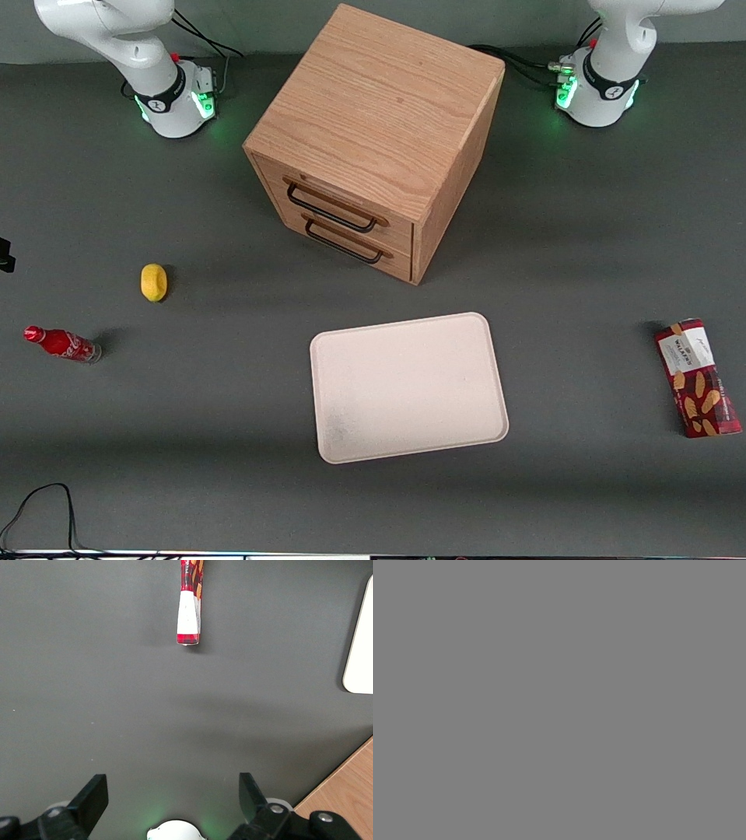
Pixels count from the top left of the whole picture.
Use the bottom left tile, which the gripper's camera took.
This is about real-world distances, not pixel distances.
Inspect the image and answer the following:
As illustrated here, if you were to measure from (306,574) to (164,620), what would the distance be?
0.317 m

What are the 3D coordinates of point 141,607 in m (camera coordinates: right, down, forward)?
(-0.105, -0.214, 0.505)

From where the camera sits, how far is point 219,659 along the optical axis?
532 millimetres

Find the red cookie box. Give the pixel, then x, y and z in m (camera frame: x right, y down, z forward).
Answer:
[189,609], at (0.003, -0.167, 0.404)

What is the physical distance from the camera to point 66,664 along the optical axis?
0.552m

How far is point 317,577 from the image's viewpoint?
0.472 metres

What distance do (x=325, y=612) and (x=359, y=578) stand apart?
85mm

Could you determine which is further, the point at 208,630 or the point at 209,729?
the point at 209,729

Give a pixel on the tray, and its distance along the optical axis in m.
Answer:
(359, 653), 0.507 m

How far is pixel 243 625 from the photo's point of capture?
50.7 centimetres

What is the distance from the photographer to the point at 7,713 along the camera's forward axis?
598mm

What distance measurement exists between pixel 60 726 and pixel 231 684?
1.527 ft

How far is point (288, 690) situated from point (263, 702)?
0.213 feet

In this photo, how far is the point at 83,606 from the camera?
509mm

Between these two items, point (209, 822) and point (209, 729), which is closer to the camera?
point (209, 729)

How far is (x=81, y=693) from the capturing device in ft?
1.880

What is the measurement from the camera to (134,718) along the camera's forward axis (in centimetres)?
58.7

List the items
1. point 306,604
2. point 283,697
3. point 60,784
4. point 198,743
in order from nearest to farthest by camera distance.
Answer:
point 306,604 → point 283,697 → point 198,743 → point 60,784

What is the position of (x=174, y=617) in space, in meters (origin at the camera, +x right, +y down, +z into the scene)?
(-0.031, -0.194, 0.509)
